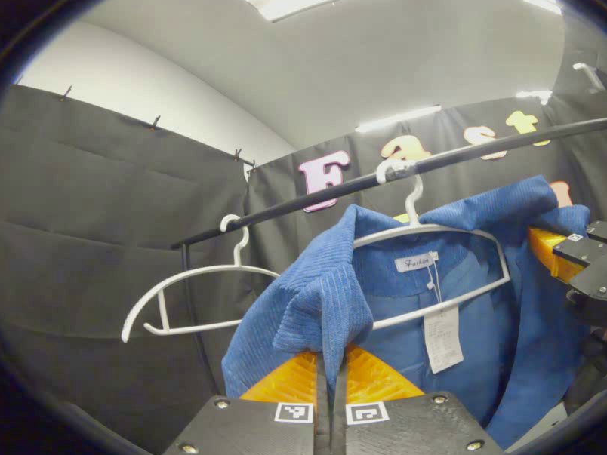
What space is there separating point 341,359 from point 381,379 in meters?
0.027

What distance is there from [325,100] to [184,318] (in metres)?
2.725

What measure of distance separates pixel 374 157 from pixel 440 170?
0.345 metres

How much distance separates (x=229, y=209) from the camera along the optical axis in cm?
126.7

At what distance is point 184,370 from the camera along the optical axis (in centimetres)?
69.3

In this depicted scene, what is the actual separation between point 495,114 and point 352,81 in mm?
1894

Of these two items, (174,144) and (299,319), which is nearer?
(299,319)

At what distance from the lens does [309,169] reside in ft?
4.091

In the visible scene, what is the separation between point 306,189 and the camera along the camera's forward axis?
3.968 feet

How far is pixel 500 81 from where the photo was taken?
1575 millimetres

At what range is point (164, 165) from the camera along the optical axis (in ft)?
3.344

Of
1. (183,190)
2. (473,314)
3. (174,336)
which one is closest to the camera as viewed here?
(473,314)

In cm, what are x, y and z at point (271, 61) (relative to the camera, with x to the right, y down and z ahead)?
(-35.6, -180.4, 179.4)

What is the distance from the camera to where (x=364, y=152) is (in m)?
1.137

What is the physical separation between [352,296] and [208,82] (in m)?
2.728

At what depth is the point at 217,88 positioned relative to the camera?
2063 millimetres

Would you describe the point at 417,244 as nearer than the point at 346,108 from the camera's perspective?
Yes

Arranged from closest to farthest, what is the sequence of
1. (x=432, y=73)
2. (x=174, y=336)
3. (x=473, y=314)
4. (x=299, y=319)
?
(x=299, y=319)
(x=473, y=314)
(x=174, y=336)
(x=432, y=73)

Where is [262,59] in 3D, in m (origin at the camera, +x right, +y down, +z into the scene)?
(-0.441, -1.803, 1.758)

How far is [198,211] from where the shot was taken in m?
1.098

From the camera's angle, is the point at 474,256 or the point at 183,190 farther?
the point at 183,190

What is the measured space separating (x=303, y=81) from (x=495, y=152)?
2.529 m

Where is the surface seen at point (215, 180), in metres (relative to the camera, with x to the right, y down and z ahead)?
(-0.495, -0.290, 1.263)
